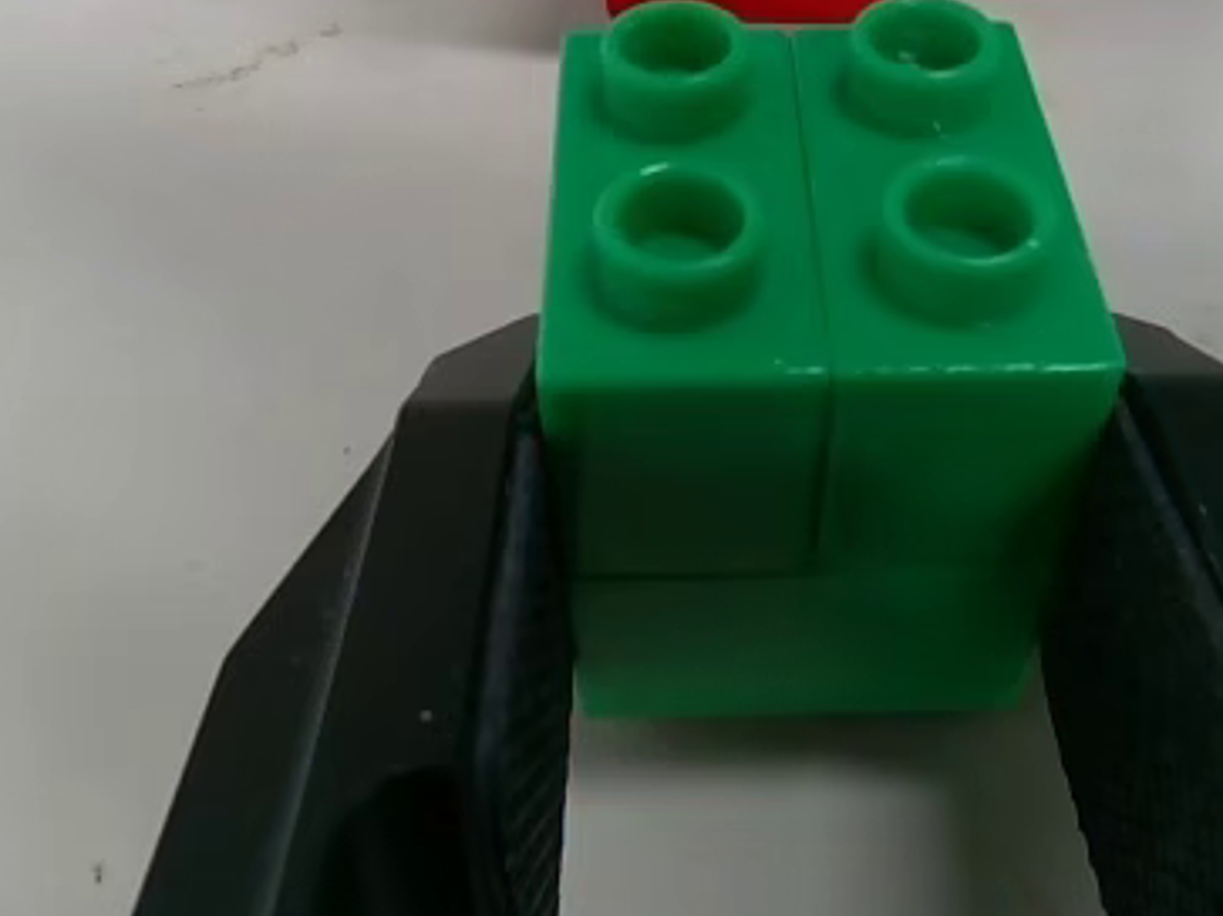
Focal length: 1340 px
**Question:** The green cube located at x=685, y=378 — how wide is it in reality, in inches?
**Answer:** 0.6 inches

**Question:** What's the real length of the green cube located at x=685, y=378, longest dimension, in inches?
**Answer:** 1.5 inches

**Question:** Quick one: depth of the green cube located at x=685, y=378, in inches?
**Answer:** 2.9 inches

